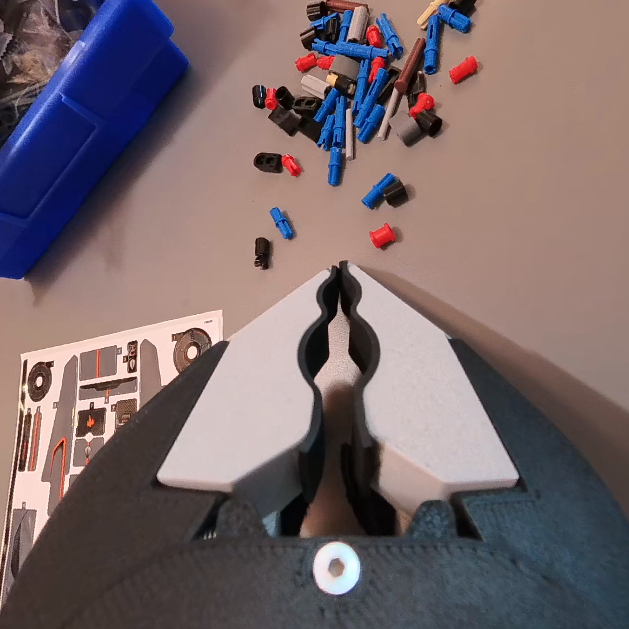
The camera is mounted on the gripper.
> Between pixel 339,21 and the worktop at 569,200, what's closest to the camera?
worktop at 569,200
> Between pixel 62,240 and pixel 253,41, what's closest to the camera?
pixel 253,41
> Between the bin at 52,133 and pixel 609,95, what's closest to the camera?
pixel 609,95
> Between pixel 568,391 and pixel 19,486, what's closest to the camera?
pixel 568,391
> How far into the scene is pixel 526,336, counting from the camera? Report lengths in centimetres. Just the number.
11.6
